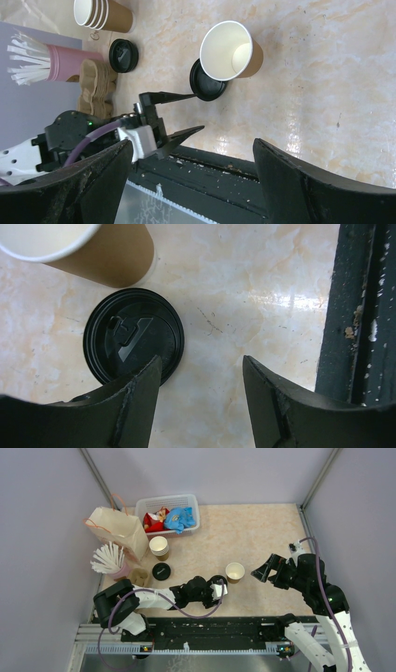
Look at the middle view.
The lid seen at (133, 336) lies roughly 7.9 centimetres from the fingertips.
